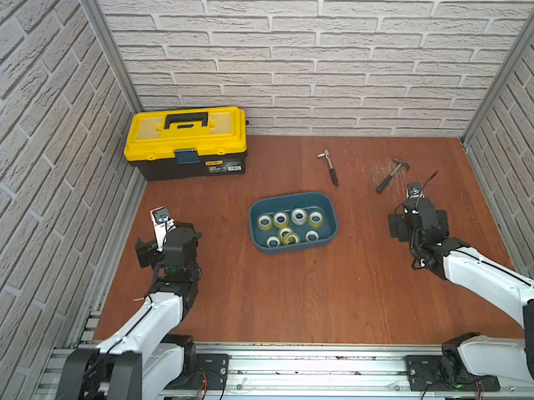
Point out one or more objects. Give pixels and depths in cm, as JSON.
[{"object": "red black ratchet wrench", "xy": [334, 176], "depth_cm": 111.0}, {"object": "yellow black toolbox", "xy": [166, 143], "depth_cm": 98.8}, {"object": "teal plastic storage box", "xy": [281, 223], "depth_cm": 97.8}]
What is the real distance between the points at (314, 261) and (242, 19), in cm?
70.7
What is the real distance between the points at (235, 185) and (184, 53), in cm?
43.9
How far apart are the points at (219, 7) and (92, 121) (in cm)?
46.8
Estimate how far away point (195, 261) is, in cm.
70.0
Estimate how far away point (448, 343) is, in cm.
68.4
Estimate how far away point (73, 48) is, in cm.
83.1
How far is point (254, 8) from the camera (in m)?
0.906
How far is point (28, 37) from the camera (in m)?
0.683
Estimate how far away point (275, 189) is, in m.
1.080
